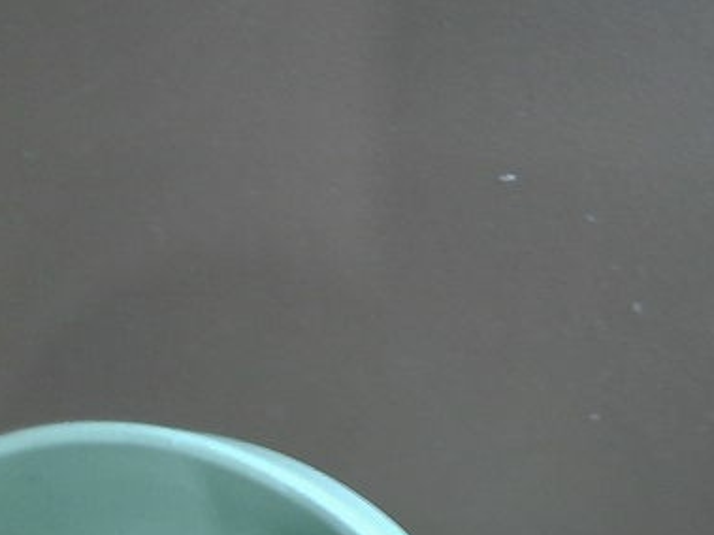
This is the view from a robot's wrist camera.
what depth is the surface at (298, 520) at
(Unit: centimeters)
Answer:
18.9 cm
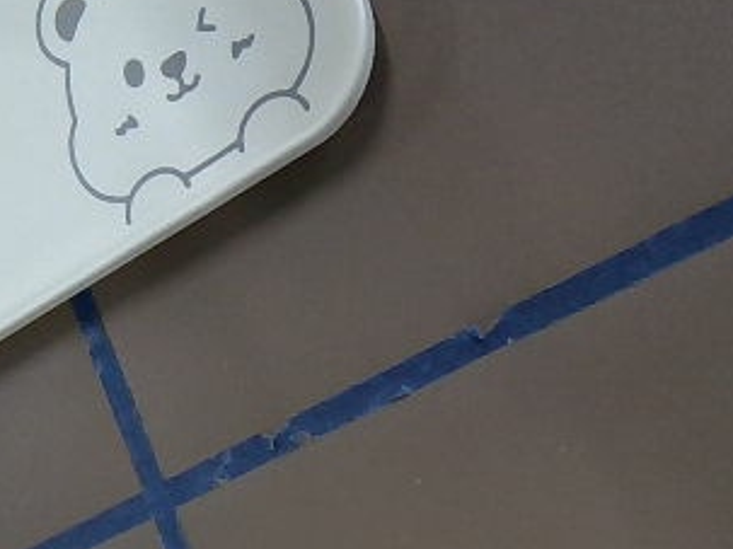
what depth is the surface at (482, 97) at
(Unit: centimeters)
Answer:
32.8 cm
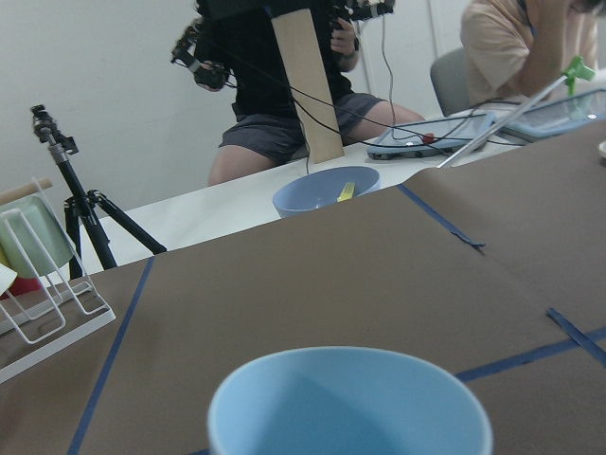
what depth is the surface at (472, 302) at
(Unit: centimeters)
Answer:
39.3 cm
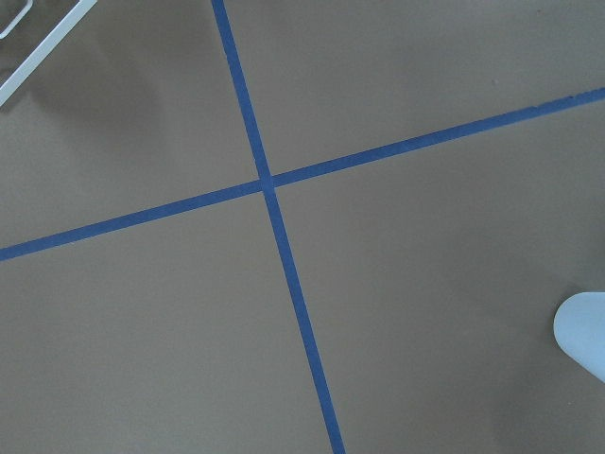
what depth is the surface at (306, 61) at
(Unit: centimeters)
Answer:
36.5 cm
